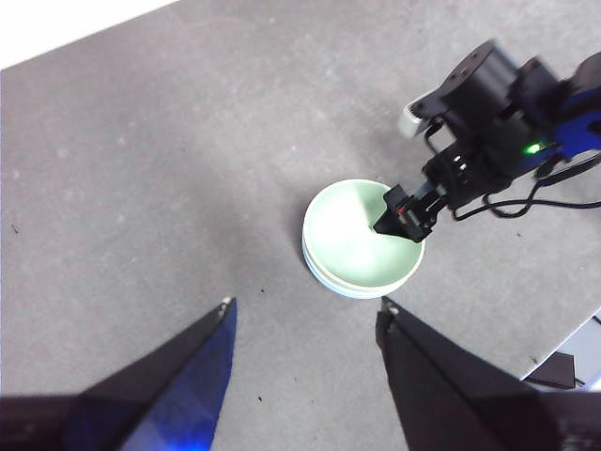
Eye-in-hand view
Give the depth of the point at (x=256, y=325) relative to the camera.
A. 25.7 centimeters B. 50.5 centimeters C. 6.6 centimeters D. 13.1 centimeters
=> B
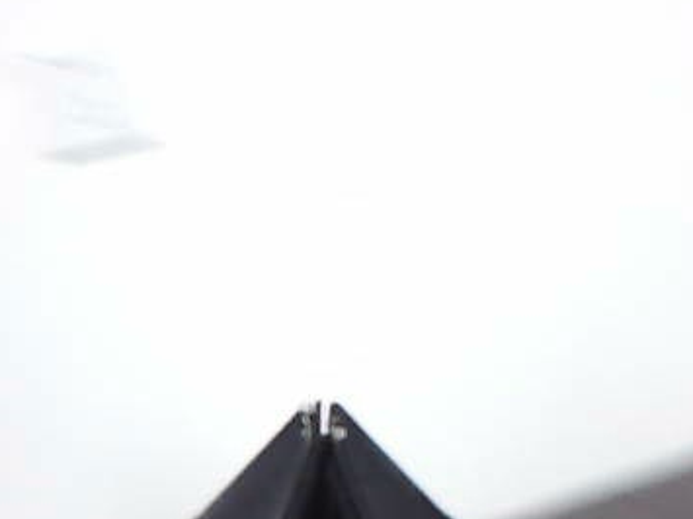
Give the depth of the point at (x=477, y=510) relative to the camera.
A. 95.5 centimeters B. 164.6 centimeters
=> A
